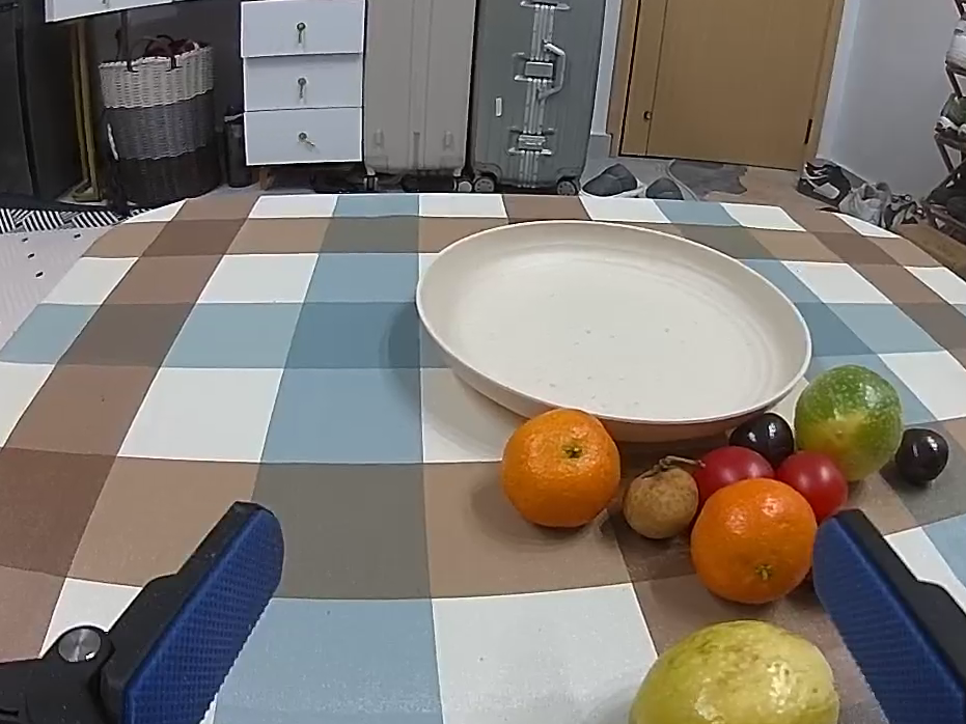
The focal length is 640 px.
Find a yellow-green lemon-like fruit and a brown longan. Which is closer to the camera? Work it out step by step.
Yellow-green lemon-like fruit: pixel (737, 709), depth ~ 11.7 cm
Brown longan: pixel (661, 500), depth ~ 20.9 cm
Depths: 11.7 < 20.9
Closer to the camera: yellow-green lemon-like fruit
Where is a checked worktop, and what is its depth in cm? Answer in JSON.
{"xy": [316, 401], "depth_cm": 26.5}
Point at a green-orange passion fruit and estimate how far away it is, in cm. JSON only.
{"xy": [848, 422], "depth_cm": 22.2}
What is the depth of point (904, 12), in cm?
186.5
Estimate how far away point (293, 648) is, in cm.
16.2
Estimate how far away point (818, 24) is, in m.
2.19
